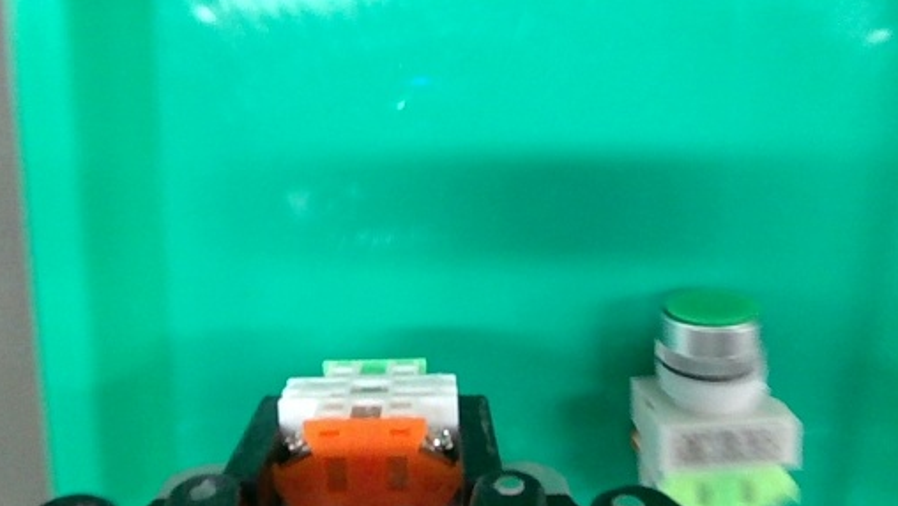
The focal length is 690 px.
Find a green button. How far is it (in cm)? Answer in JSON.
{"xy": [709, 308], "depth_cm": 19.1}
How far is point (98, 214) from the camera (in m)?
0.18
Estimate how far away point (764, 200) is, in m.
0.20
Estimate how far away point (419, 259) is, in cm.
20.3
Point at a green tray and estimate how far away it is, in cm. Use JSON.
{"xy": [442, 99], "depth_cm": 19.3}
